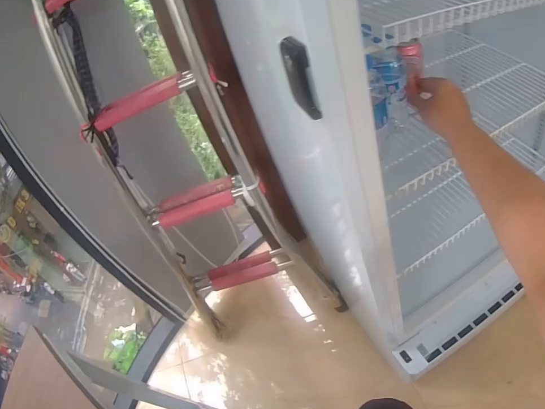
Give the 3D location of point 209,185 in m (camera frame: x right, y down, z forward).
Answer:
(-0.171, -0.047, 0.913)

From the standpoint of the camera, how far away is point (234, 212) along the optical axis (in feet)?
5.638

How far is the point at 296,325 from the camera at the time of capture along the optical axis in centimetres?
124.6

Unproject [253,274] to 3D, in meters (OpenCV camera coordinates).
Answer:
(-0.065, 0.214, 1.074)

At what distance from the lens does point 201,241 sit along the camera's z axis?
1.393m

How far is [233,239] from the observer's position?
137.2cm

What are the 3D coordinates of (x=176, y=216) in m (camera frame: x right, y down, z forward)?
(-0.255, 0.031, 0.888)

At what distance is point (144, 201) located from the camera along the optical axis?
3.026 ft

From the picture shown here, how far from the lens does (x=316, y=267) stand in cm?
121.8

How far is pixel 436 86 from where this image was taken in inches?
18.79

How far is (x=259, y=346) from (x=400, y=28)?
48.35 inches

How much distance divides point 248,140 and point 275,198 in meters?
0.242

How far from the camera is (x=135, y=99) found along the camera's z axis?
708 mm

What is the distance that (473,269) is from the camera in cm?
75.8
